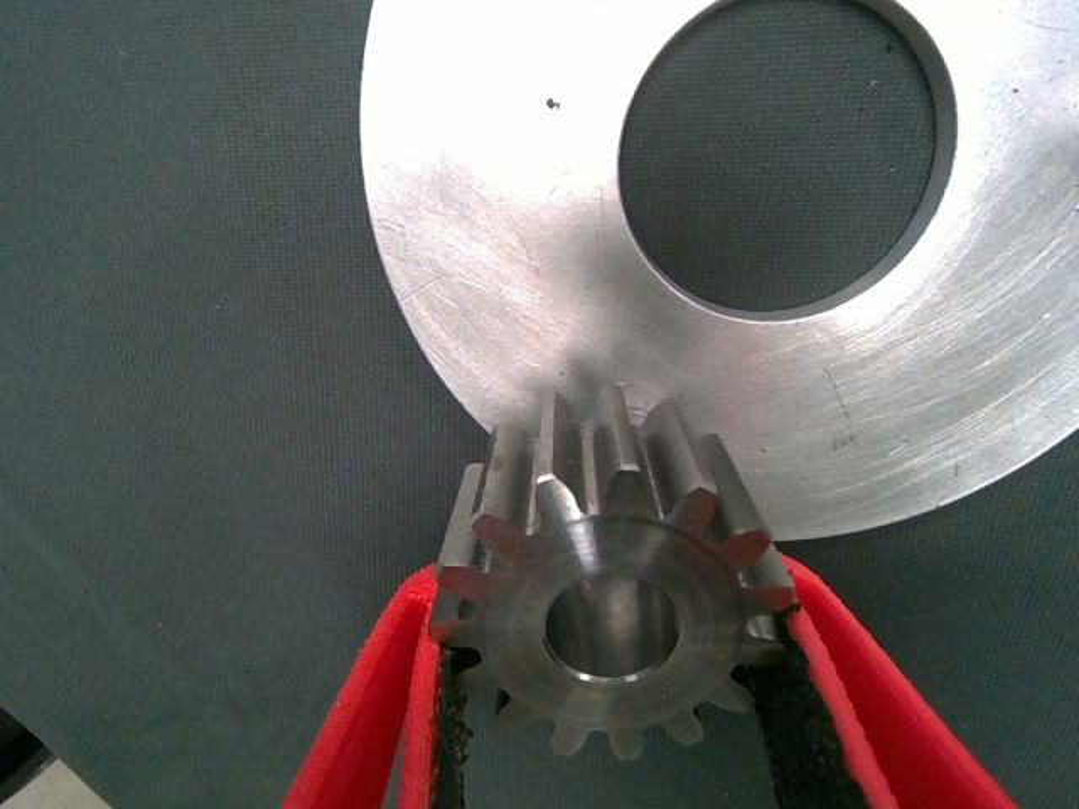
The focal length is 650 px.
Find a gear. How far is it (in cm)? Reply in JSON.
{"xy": [612, 577], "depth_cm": 7.4}
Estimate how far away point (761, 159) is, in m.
0.105
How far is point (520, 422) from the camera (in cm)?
12.1
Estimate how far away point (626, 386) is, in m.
0.116
